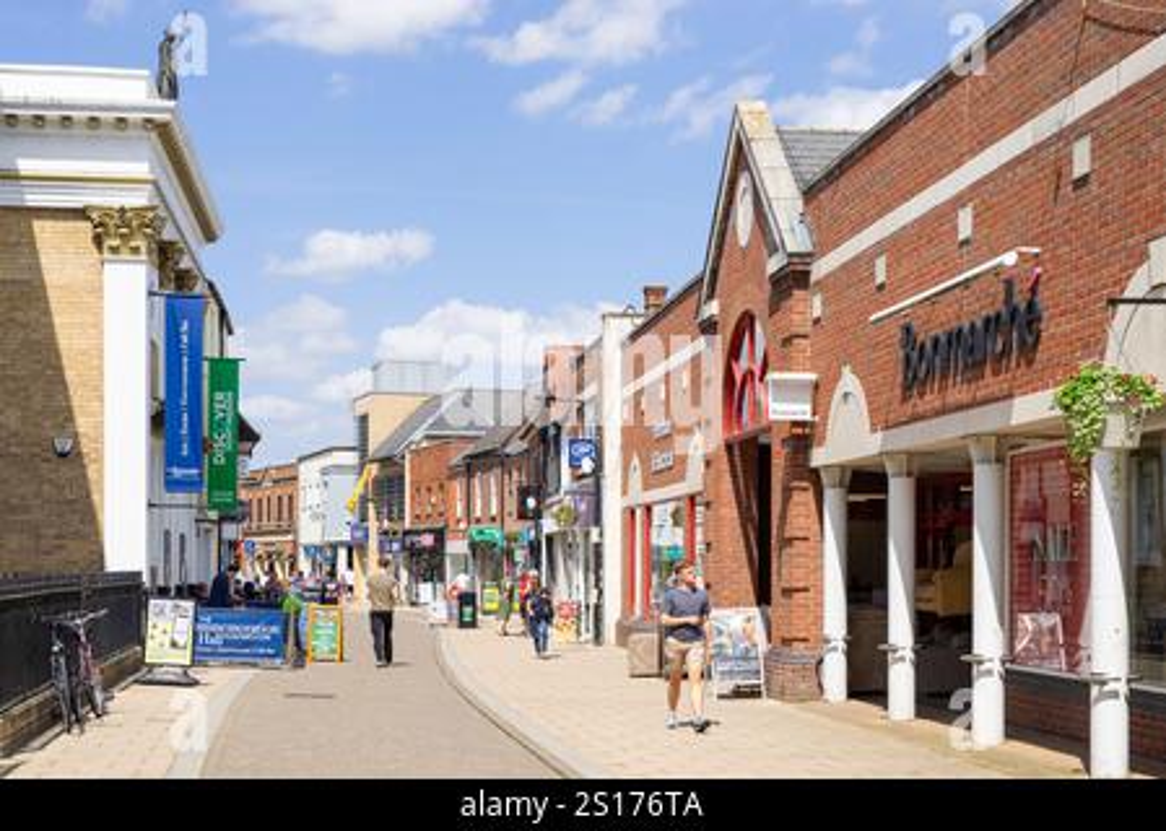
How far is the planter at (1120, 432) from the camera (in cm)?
1277.7
